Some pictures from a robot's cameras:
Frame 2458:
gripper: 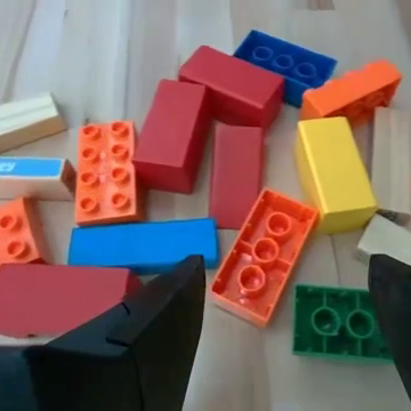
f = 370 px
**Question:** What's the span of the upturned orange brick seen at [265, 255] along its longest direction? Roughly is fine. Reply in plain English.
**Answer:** I'd put the upturned orange brick seen at [265, 255] at 7 cm.

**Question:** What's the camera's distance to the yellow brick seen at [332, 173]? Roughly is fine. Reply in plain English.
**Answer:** The camera is 20 cm from the yellow brick seen at [332, 173].

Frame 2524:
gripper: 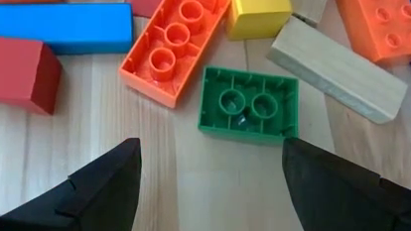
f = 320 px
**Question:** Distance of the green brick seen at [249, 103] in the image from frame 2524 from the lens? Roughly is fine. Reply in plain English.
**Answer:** Around 16 cm.

